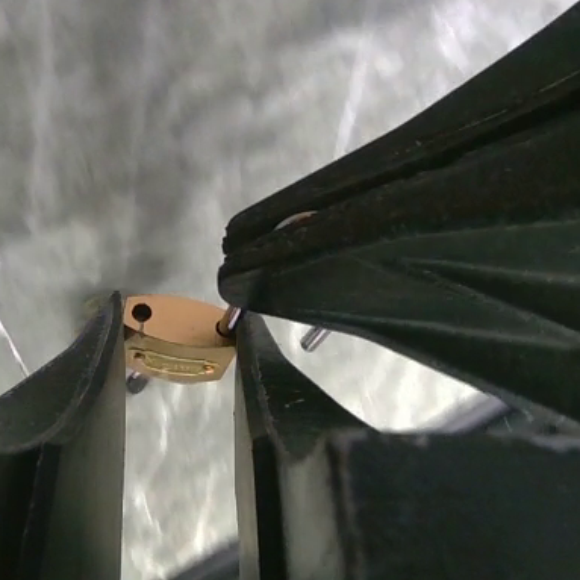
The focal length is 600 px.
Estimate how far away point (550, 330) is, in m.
0.097
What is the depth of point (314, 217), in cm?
10.3
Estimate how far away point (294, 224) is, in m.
0.106
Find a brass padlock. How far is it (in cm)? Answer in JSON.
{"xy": [174, 339], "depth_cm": 14.5}
